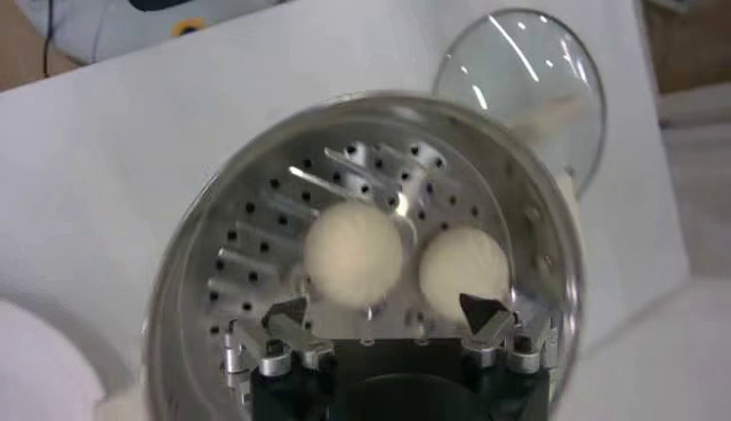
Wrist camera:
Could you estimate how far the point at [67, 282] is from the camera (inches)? about 14.3 inches
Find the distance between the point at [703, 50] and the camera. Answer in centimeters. about 173.9 centimeters
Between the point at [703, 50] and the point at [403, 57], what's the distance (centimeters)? about 207.3 centimeters
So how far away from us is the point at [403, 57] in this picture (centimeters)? about 45.1 centimeters
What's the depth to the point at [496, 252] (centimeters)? about 30.0 centimeters
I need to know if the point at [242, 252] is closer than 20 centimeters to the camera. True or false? false
